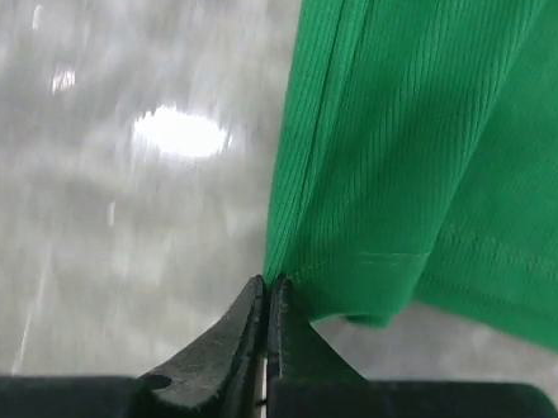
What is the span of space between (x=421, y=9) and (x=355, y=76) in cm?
2.4

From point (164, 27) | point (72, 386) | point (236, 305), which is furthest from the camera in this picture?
point (164, 27)

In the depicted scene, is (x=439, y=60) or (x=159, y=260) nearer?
(x=439, y=60)

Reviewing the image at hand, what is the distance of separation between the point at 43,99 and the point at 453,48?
0.119m

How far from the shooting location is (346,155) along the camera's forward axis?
0.147 meters

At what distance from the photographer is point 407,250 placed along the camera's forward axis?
0.499 feet

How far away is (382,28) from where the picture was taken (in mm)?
137

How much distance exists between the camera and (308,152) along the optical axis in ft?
0.482

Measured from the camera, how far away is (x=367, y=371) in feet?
0.556

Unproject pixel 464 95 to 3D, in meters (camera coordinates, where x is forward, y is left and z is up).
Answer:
(0.137, -0.051, 0.031)

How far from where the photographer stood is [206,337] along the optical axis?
0.098m

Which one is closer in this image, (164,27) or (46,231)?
(164,27)

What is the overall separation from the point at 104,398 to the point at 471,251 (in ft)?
0.456

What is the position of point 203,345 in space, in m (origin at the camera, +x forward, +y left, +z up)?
(0.093, 0.014, -0.026)

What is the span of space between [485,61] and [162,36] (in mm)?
89

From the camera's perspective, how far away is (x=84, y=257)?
0.547ft

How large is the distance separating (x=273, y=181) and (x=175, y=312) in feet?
0.192

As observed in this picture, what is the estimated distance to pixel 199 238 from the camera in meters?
0.160

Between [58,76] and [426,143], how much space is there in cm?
10.9

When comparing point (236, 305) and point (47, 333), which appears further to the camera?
point (47, 333)

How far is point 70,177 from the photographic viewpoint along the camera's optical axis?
6.23 inches

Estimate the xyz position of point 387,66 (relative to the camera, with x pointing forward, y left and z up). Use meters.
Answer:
(0.140, -0.030, 0.040)

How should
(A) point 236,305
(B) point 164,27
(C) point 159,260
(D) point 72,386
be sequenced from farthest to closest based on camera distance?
(C) point 159,260, (B) point 164,27, (A) point 236,305, (D) point 72,386
